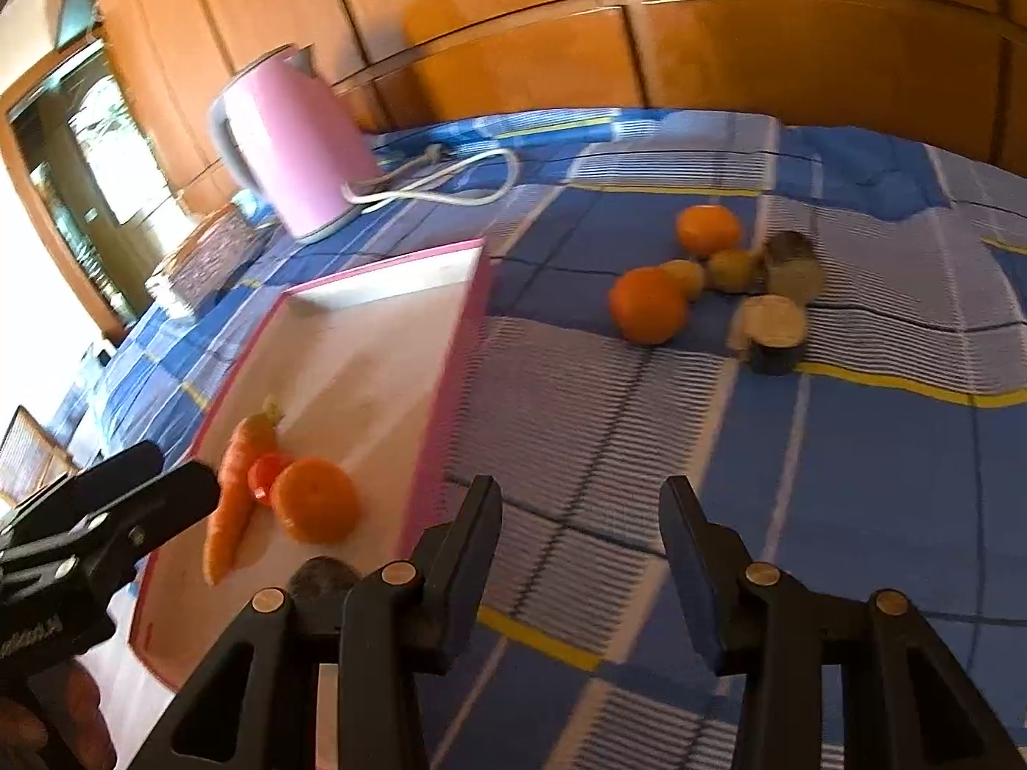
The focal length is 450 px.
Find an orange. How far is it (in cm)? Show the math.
Position in the image: (648, 305)
Edge pixels: (628, 271), (667, 339)
Span in pixels = sqrt((667 - 628)^2 + (339 - 271)^2) = 78 px
Actual span: about 3.9 cm
Distance = focal length * actual span / span in pixels = 450 * 3.9 / 78 = 22.5 cm
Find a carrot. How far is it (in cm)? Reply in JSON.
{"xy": [255, 438], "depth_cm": 20.6}
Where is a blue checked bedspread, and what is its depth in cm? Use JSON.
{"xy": [939, 325], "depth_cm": 19.0}
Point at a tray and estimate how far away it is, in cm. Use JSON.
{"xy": [361, 355], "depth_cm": 27.4}
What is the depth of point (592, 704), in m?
0.12
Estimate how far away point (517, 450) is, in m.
0.20
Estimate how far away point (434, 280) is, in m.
0.30
